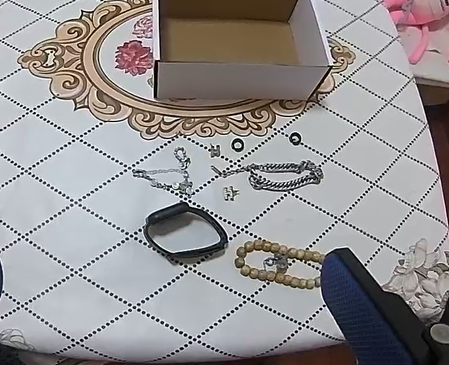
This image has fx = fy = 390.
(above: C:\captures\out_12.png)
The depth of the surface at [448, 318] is 39.0 cm.
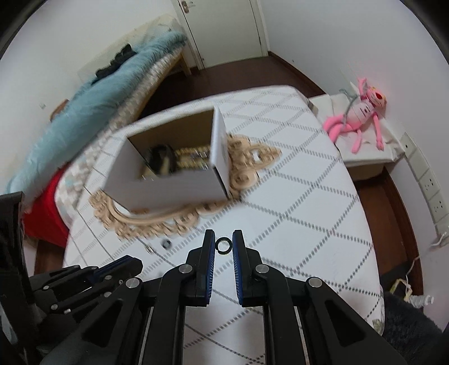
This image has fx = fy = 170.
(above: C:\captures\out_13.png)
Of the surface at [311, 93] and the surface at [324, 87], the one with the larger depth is the surface at [311, 93].
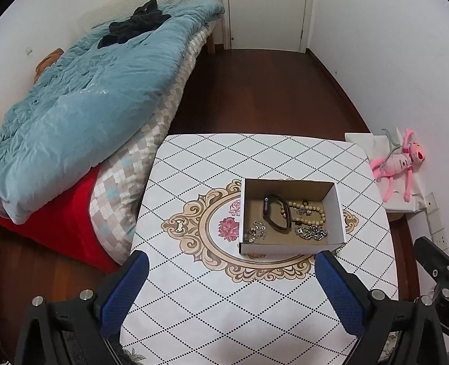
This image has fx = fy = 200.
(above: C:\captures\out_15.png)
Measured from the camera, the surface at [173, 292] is 31.1 cm away.
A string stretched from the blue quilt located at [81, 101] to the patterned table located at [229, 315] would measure 57.1 cm.
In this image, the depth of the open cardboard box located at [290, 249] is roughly 30.0 cm.
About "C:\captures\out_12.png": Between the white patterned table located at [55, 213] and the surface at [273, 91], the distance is 25.4 cm.
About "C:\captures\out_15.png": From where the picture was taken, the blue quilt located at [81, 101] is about 38.1 cm away.
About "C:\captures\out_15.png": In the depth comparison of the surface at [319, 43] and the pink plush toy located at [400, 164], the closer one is the pink plush toy located at [400, 164].
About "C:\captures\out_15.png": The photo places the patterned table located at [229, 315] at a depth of 28.5 cm.
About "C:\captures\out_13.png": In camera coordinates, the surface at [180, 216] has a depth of 23.1 cm.
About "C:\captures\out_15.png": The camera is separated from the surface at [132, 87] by 45.6 cm.
